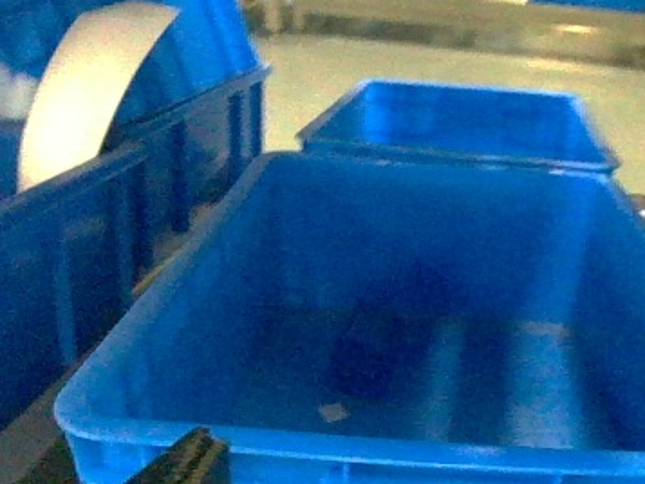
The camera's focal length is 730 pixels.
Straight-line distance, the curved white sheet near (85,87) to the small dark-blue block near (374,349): 33.3 cm.
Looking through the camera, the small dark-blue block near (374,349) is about 66.2 cm away.
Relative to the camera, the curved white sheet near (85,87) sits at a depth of 65.2 cm.
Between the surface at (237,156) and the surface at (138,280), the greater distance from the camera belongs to the surface at (237,156).
